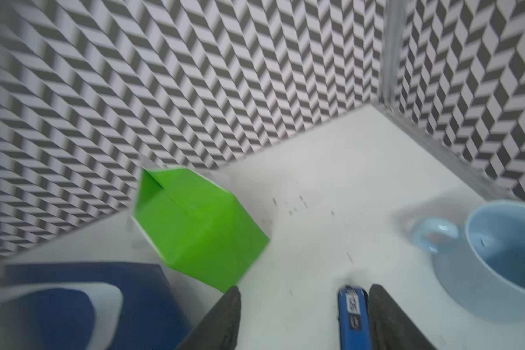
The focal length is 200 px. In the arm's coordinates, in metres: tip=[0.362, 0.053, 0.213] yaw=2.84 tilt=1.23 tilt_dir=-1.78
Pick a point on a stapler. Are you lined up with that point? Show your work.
Stapler: pixel (353, 315)
Going straight down, the gripper lands at: (335, 342)
Error right in the picture ~ 0.026 m
Error up in the picture ~ 0.022 m
Picture right, in the arm's axes = (cos(yaw), sin(yaw)) = (cos(2.84), sin(2.84)) = (-0.955, 0.297)
Picture up, in the arm's axes = (-sin(yaw), cos(yaw)) = (-0.297, -0.955)
Move = error right * picture right + error up * picture up = 0.026 * (-0.955, 0.297) + 0.022 * (-0.297, -0.955) = (-0.031, -0.013) m
Goal = tip + move = (0.362, 0.053) + (-0.031, -0.013) = (0.331, 0.040) m
Distance to move = sqrt((-0.031)**2 + (-0.013)**2) = 0.034 m
Lined up (within 0.02 m)? 0.034 >= 0.02, so no
